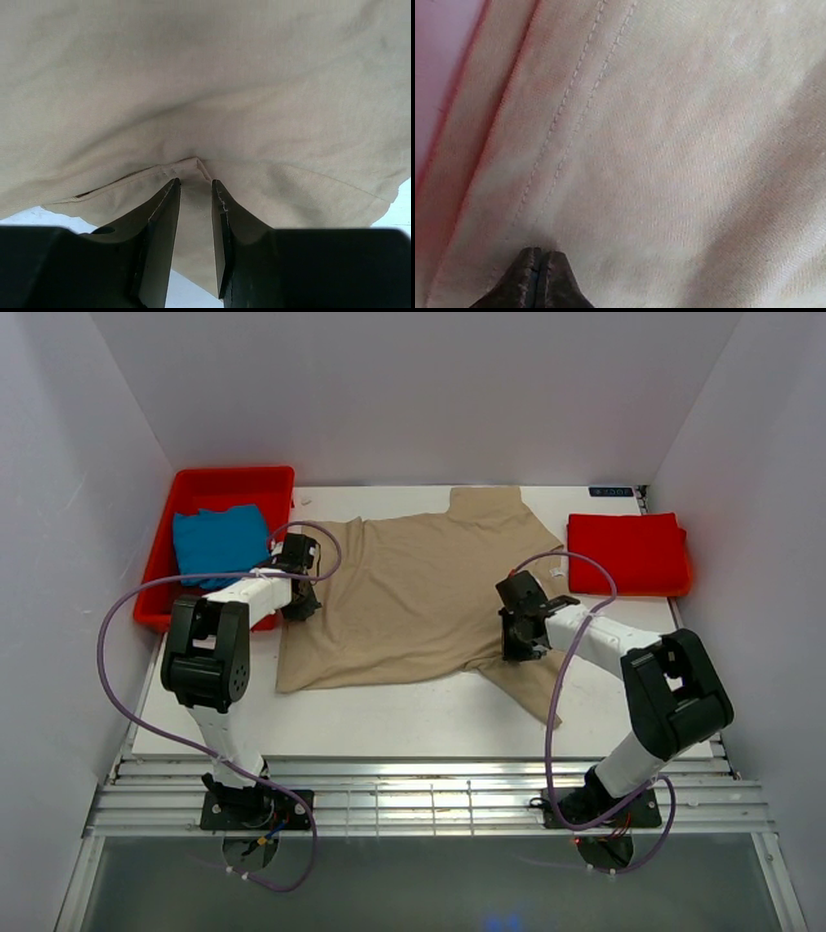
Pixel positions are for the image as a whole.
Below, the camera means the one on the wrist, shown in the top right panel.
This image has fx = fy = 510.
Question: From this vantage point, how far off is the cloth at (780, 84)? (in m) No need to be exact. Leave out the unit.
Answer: 0.15

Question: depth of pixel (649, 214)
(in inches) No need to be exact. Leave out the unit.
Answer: 6

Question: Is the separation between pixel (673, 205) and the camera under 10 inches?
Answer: yes

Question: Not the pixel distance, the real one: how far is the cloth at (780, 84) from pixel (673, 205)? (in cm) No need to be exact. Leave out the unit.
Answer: 4

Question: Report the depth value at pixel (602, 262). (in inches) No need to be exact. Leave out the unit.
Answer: 6

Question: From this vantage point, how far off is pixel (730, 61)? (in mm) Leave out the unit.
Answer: 141

